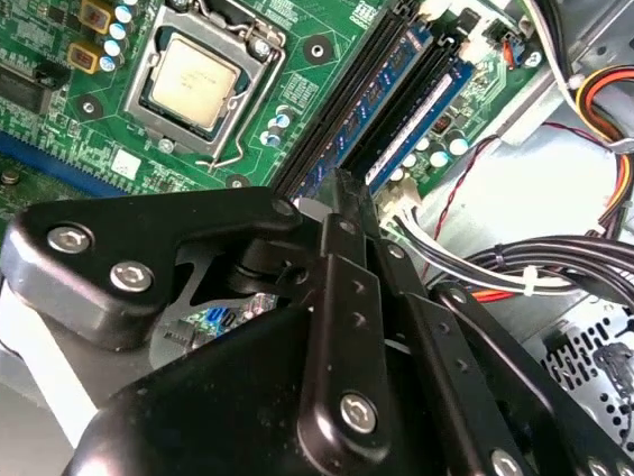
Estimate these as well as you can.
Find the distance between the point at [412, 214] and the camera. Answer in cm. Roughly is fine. 19
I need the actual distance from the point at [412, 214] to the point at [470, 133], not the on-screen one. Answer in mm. 46
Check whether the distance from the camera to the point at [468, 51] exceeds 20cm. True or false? false
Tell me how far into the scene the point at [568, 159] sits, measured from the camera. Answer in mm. 221
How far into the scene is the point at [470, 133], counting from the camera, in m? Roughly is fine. 0.20
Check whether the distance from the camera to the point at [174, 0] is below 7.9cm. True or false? false
